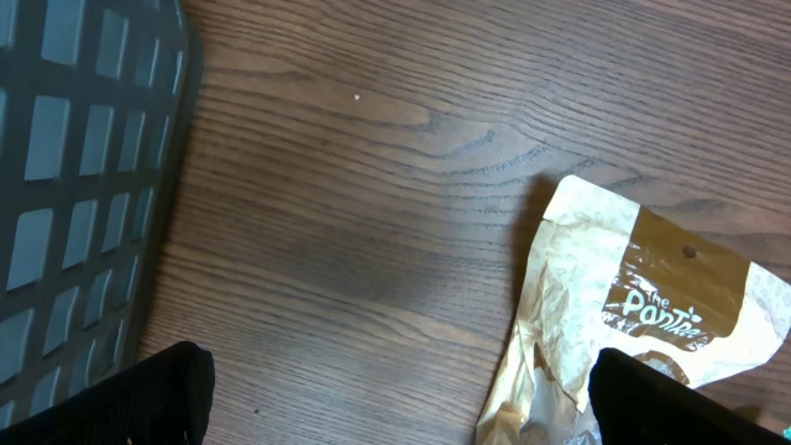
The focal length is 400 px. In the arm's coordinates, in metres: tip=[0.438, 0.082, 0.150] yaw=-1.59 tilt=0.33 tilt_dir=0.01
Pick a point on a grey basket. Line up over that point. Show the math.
Grey basket: at (100, 56)
Going straight down, the gripper lands at: (397, 246)
Gap right in the image ≈ -0.104 m
Gap up in the image ≈ 0.083 m
Image right, in the arm's axes = (cos(yaw), sin(yaw)) = (cos(-1.59), sin(-1.59)) = (-0.019, -1.000)
Image up, in the arm's axes = (-sin(yaw), cos(yaw)) = (1.000, -0.019)
Move = gap right × image right + gap up × image up = -0.104 × (-0.019, -1.000) + 0.083 × (1.000, -0.019) = (0.085, 0.102) m
Target = tip + move = (0.438, 0.082) + (0.085, 0.102) = (0.523, 0.184) m
Distance to move = √(0.085² + 0.102²) = 0.133 m
Lined up already (within 0.02 m)? 0.133 ≥ 0.02, so no
